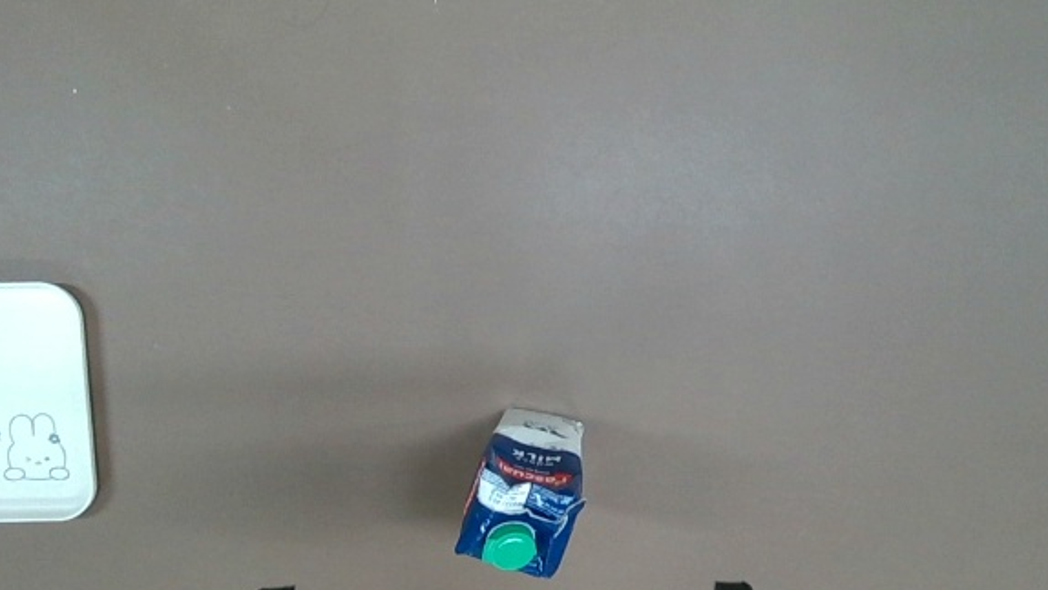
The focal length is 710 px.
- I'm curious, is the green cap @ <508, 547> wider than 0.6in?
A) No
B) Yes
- B
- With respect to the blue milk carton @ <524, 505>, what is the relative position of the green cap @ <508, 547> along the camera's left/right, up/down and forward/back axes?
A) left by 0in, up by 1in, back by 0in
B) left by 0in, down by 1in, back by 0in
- B
